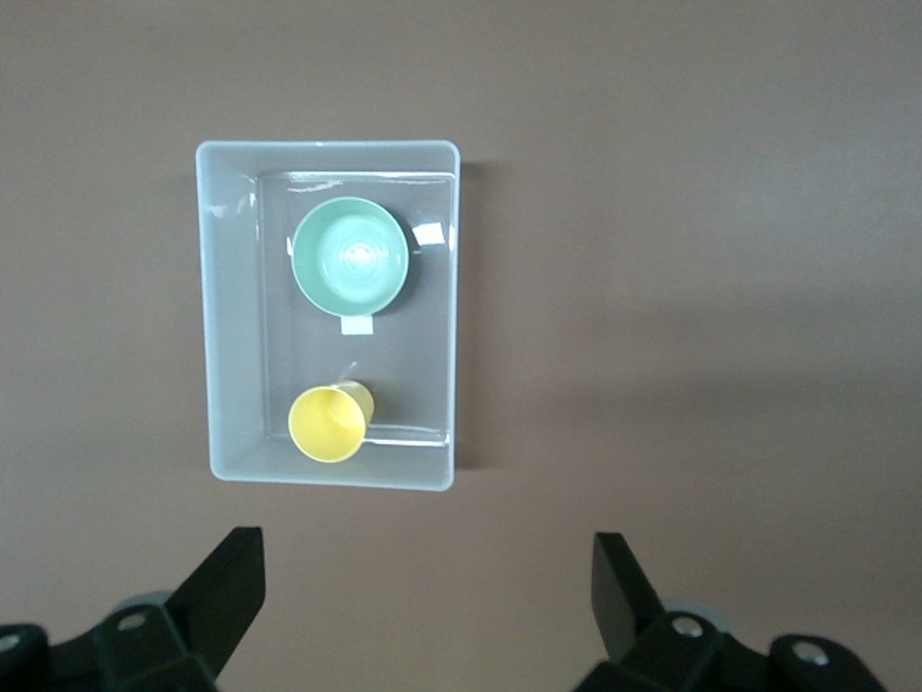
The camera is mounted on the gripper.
how much further does the gripper need to advance to be level with the yellow cup
a: 16 in b: 10 in c: 45 in d: 27 in
a
Tell me the sideways offset of the yellow cup relative to the end effector.
a: 5 in left b: 5 in right
a
